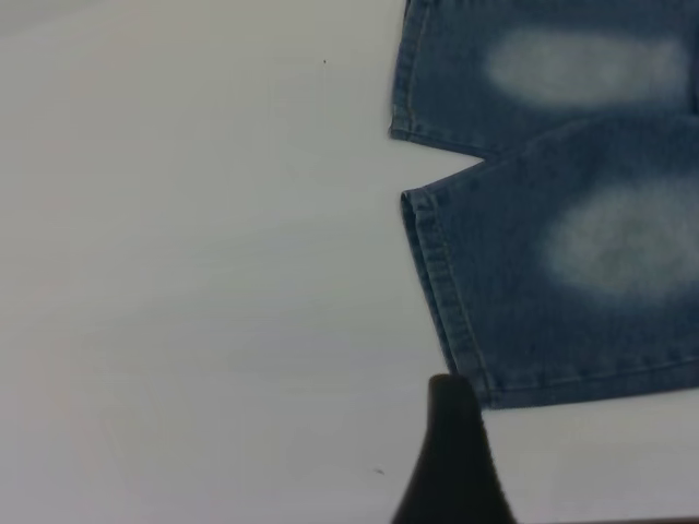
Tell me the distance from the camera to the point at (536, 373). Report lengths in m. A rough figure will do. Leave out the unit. 0.44
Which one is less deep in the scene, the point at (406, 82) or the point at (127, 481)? point at (127, 481)
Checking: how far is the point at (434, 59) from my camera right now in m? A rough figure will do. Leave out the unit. 0.52
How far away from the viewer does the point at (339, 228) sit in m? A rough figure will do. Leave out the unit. 0.48
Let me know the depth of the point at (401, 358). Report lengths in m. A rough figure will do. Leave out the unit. 0.45
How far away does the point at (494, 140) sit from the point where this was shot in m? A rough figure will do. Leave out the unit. 0.50
